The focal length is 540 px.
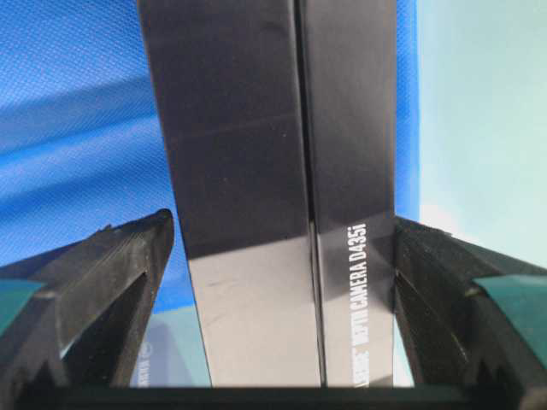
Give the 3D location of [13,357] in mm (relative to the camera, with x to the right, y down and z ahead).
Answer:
(-42, 26, 90)

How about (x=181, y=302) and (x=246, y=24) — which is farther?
(x=181, y=302)

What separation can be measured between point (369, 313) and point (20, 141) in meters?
0.15

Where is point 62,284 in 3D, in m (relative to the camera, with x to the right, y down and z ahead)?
(-0.040, 0.016, 0.107)

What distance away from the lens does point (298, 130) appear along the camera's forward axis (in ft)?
0.39

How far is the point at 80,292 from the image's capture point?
0.11m

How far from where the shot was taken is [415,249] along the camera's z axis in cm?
12.7

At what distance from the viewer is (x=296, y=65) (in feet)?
0.37

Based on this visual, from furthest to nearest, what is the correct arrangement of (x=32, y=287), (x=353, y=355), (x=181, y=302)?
(x=181, y=302) > (x=353, y=355) > (x=32, y=287)

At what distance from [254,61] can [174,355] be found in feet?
0.55

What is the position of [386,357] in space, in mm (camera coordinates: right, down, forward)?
(35, 45, 155)

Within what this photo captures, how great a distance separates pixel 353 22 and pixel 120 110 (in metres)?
0.13

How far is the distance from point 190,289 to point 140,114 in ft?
0.27

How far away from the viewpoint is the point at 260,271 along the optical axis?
0.439ft

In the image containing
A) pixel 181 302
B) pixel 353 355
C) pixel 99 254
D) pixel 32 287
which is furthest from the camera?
pixel 181 302

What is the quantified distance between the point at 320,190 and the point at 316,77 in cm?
2.6

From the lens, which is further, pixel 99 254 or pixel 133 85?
pixel 133 85

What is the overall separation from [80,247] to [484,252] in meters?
0.09

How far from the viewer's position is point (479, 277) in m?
0.10

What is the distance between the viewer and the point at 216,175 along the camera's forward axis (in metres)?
0.12

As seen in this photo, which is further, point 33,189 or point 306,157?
point 33,189

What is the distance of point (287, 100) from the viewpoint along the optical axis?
4.55 inches

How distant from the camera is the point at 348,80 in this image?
0.381 ft
